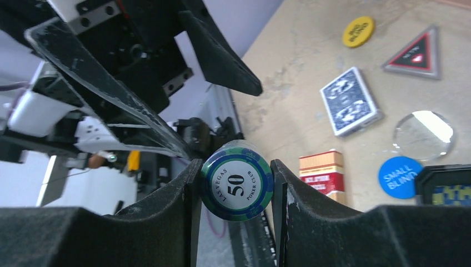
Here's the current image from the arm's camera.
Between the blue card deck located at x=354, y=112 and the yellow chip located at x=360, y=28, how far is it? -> 14.8 cm
